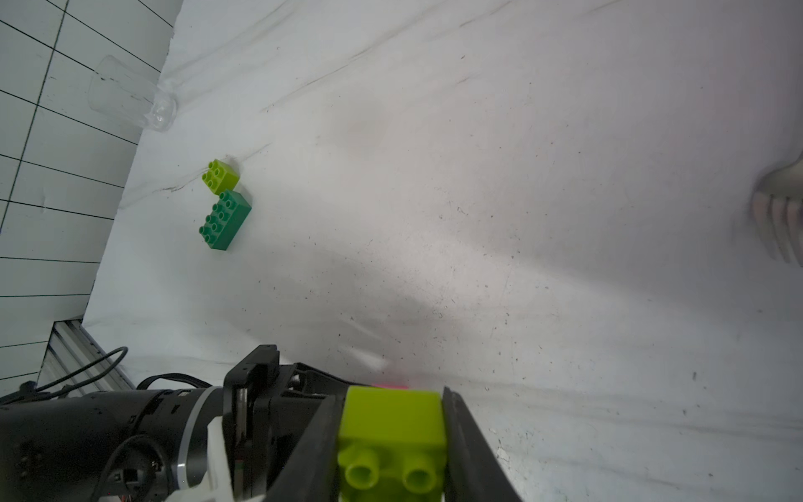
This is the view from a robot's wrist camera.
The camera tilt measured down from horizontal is 67°.
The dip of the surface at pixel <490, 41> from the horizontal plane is 0°.
